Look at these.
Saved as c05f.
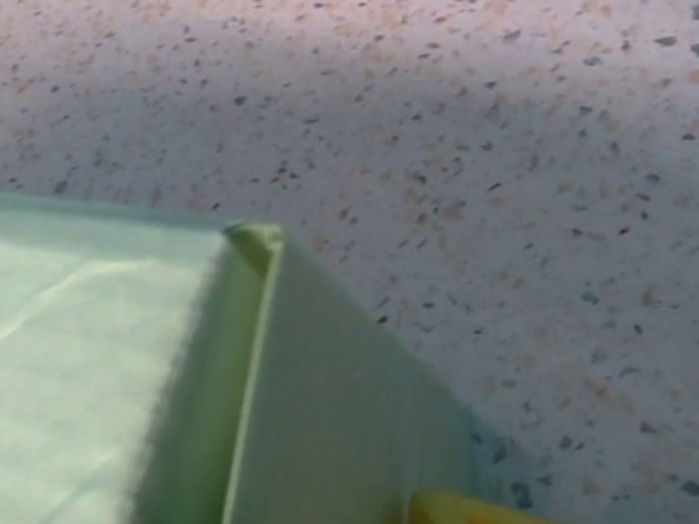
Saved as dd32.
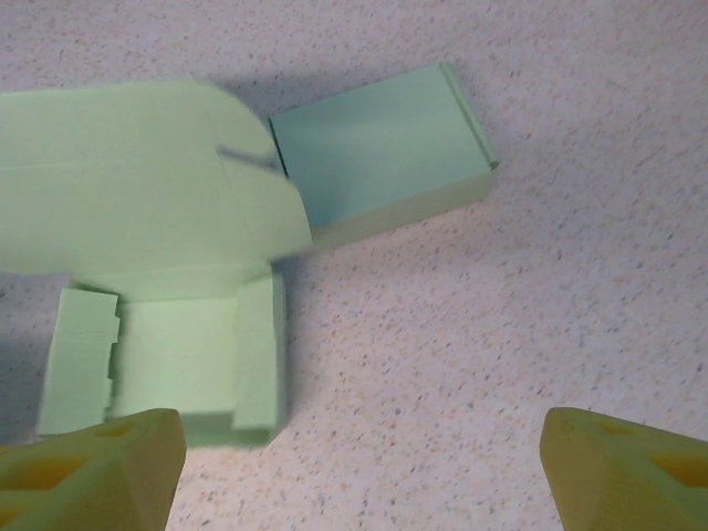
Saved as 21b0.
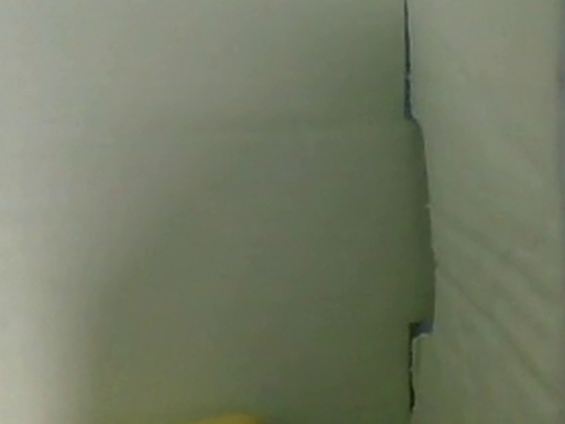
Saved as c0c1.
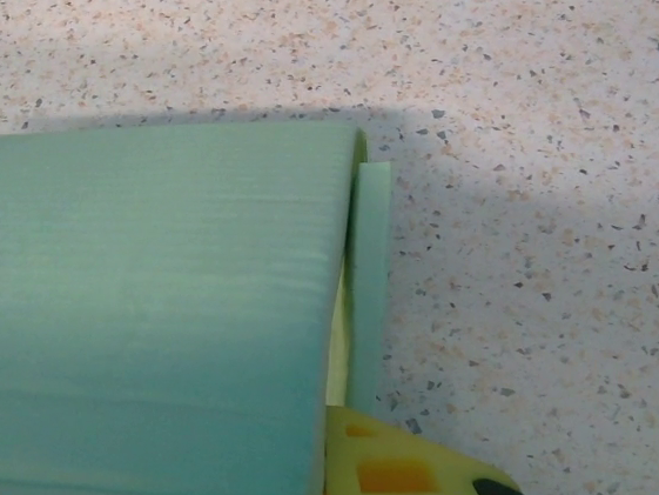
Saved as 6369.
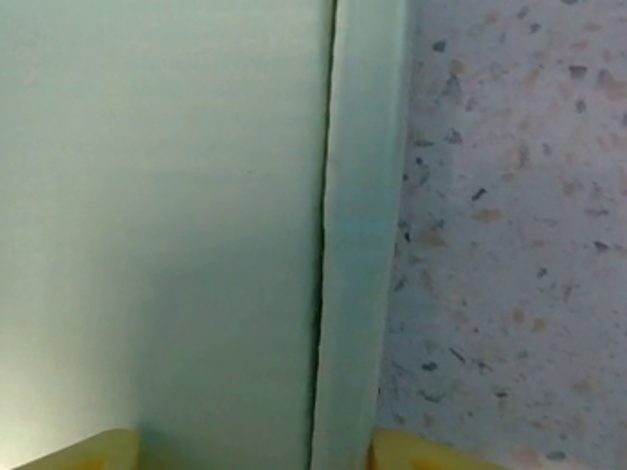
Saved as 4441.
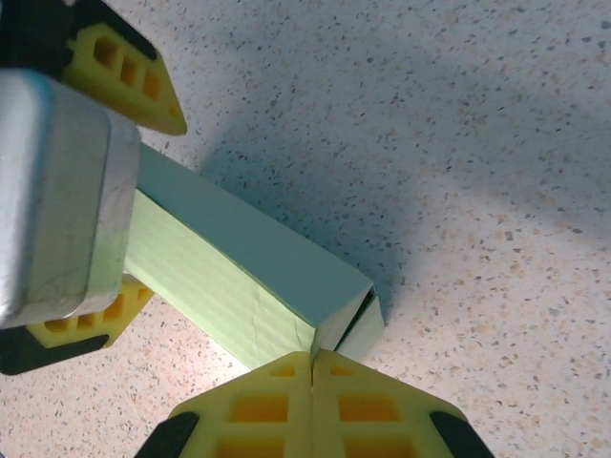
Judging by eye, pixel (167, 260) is 125 mm from the camera.
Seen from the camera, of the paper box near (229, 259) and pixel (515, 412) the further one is pixel (515, 412).
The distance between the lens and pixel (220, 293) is 112 mm.
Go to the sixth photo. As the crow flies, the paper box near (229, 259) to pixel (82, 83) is 78 mm.
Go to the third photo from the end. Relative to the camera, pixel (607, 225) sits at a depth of 144 mm.
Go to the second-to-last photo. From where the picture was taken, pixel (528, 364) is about 117 mm away.
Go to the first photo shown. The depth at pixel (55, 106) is 221 mm.
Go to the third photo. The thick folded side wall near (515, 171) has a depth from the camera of 69 mm.
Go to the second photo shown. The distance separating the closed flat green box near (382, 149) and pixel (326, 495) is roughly 244 mm.
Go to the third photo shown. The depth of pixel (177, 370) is 94 mm.
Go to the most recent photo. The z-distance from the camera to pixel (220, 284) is 111 mm.
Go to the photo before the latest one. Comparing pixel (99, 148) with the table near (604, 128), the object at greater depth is the table near (604, 128).
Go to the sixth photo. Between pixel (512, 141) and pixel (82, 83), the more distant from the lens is pixel (512, 141).
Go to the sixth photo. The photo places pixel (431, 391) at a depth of 192 mm.
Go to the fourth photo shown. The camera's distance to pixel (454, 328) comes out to 140 mm.
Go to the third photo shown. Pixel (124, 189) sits 90 mm from the camera.
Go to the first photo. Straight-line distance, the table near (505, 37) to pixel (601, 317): 70 mm.
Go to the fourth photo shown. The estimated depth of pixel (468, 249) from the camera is 148 mm.
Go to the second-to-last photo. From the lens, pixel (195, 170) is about 87 mm away.
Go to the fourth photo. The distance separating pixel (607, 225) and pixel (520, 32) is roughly 79 mm.
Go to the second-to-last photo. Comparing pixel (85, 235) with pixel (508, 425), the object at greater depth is pixel (508, 425).
